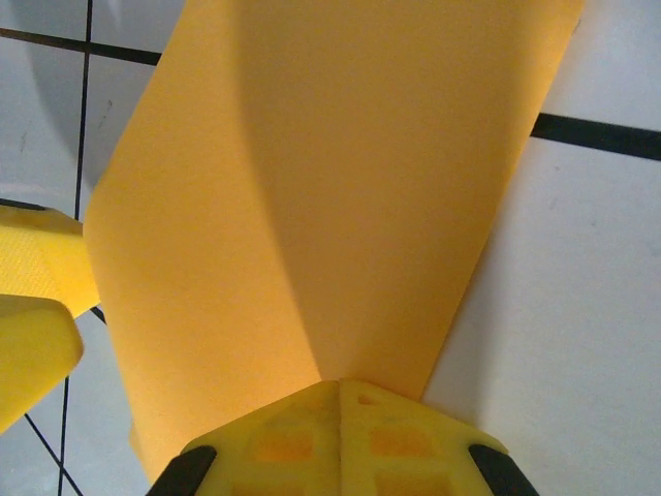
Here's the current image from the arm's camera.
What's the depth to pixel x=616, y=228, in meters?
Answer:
0.062 meters, roughly.
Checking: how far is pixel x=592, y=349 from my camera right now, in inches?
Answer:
Roughly 2.6 inches from the viewpoint.
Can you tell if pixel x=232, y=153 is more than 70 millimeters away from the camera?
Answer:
yep
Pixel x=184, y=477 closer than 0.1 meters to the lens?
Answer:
yep
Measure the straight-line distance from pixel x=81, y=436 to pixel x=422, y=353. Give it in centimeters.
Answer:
About 18.5 centimeters, straight-line.
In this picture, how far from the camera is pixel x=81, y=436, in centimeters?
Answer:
It's about 19.0 centimeters away.
